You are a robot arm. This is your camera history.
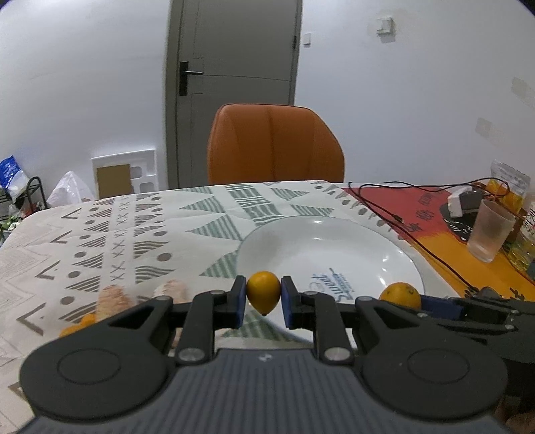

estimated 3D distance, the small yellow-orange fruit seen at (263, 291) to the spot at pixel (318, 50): 159 centimetres
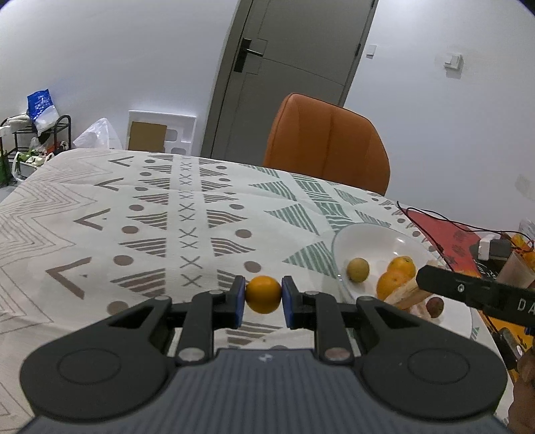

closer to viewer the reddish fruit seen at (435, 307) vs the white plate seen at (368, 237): the reddish fruit
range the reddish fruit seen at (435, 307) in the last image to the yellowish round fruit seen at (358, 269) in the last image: 11 centimetres
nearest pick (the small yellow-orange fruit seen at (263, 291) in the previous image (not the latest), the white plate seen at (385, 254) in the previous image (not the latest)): the small yellow-orange fruit
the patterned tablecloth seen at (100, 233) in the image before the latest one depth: 31 centimetres
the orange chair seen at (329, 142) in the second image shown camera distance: 75 centimetres
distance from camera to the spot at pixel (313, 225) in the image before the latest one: 32 centimetres
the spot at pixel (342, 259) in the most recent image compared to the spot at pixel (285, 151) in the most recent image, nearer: the spot at pixel (342, 259) in the most recent image
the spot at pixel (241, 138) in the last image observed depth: 159 centimetres
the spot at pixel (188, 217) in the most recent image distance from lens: 27 centimetres
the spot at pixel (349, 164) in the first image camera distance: 121 centimetres
